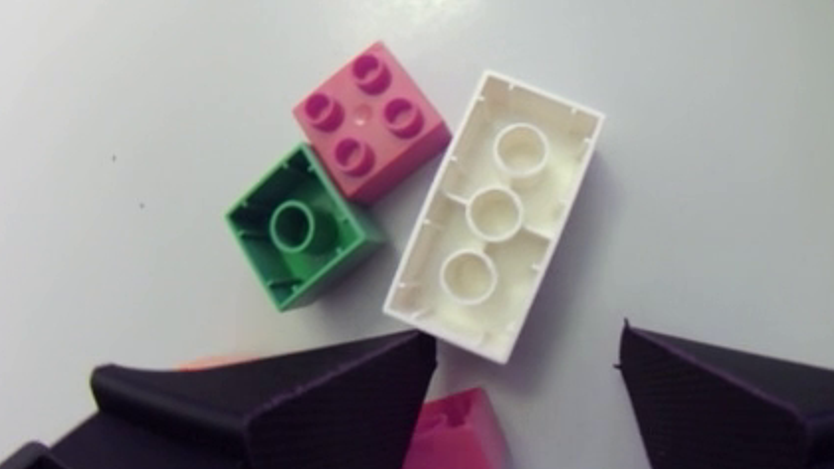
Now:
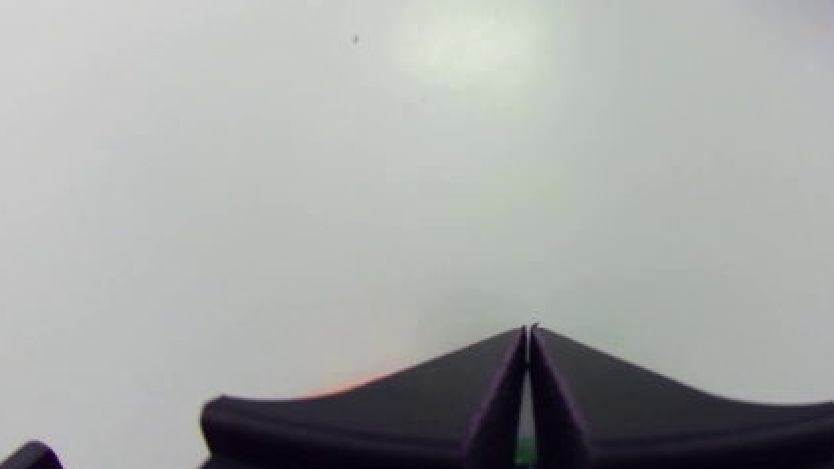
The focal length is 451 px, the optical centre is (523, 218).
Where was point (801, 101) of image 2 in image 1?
[576, 53]
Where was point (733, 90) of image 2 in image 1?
[467, 87]
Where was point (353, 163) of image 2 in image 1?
[172, 311]
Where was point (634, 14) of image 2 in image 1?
[339, 53]
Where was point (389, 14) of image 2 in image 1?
[155, 167]
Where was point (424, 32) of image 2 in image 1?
[178, 174]
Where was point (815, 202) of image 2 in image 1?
[611, 186]
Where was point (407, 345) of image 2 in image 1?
hidden
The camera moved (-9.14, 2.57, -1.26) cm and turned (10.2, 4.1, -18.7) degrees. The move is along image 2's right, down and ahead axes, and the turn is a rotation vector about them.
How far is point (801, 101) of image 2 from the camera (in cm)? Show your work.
In image 1: (576, 53)
Lens distortion: too large to triangulate
Depth ≈ 14.9 cm
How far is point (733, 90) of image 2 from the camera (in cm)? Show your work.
In image 1: (467, 87)
Lens distortion: too large to triangulate
Depth ≈ 14.4 cm
